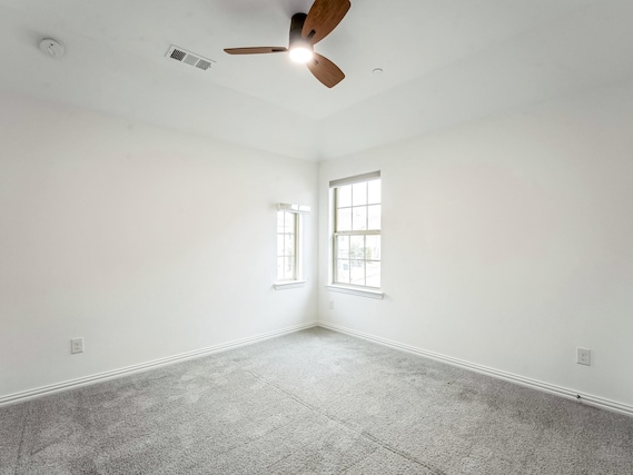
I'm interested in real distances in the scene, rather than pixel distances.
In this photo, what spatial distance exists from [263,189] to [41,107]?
213cm

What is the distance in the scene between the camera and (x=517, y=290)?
287cm

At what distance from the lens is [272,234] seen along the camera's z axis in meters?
4.18

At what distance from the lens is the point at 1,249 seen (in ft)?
8.23

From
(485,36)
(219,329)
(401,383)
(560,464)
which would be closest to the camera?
(560,464)

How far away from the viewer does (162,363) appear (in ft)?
10.7

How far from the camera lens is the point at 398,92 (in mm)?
3160

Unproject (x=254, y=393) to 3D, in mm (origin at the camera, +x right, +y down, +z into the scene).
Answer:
(-493, 1230, 2669)

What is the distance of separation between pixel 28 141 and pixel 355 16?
261cm

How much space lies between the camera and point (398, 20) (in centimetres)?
220

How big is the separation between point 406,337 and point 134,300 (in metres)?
2.76

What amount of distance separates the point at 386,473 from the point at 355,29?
2.70 metres

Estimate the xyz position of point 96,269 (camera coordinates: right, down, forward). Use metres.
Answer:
(-1.90, 0.28, 2.91)

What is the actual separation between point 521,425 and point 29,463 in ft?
9.57

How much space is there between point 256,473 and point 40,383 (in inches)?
80.4

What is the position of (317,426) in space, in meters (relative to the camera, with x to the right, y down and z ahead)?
(0.01, 1.23, 2.20)

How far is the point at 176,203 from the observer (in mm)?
3375

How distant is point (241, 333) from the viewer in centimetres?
386

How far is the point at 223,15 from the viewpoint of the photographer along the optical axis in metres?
2.14

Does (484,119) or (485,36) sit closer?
(485,36)

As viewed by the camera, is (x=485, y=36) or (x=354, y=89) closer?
(x=485, y=36)

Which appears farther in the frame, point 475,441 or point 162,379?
point 162,379

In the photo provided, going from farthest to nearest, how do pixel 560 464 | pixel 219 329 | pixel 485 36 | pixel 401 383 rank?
pixel 219 329
pixel 401 383
pixel 485 36
pixel 560 464
